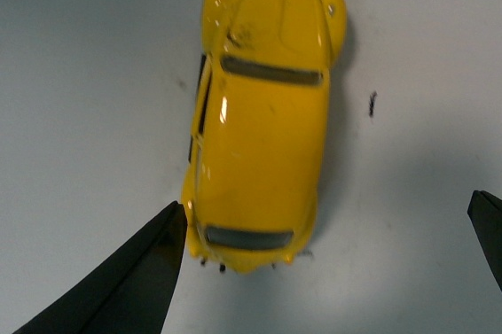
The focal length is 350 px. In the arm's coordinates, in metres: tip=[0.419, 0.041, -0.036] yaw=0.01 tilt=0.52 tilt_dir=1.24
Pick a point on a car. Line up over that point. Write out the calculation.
Car: at (275, 23)
Spot straight below the gripper: (307, 200)
Gap right in the picture: about -0.009 m
Gap up in the picture: about 0.053 m
Picture right, in the arm's axes = (cos(yaw), sin(yaw)) = (cos(0.01), sin(0.01)) = (1.000, 0.010)
Picture up, in the arm's axes = (-sin(yaw), cos(yaw)) = (-0.010, 1.000)
Move = gap right * picture right + gap up * picture up = -0.009 * (1.000, 0.010) + 0.053 * (-0.010, 1.000) = (-0.010, 0.053) m
Target = tip + move = (0.419, 0.041) + (-0.010, 0.053) = (0.409, 0.094) m
Length of the move = sqrt((-0.010)^2 + 0.053^2) = 0.054 m
Lined up before moving (within 0.02 m)? 0.054 >= 0.02, so no
